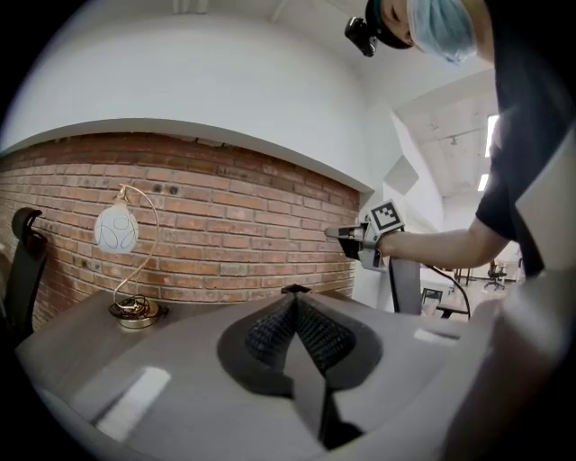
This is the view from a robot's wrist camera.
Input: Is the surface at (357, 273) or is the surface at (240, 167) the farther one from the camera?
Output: The surface at (357, 273)
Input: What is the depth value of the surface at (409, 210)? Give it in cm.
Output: Around 139.9 centimeters
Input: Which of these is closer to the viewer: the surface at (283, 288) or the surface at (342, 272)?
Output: The surface at (283, 288)
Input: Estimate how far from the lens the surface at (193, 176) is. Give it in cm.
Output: Around 46.5 centimeters
